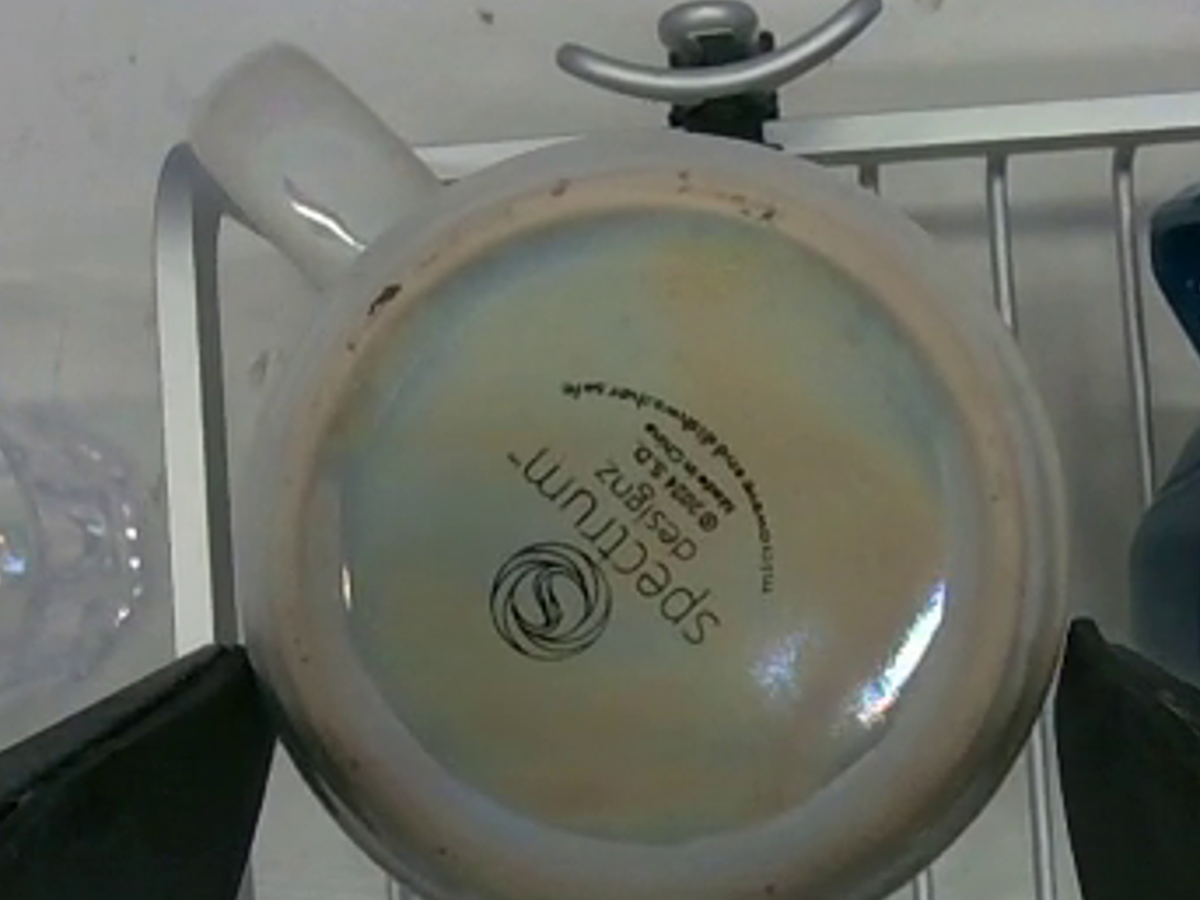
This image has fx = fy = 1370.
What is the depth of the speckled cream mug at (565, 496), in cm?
13.4
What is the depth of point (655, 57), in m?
0.30
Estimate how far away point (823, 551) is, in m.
0.13
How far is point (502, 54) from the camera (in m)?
0.30
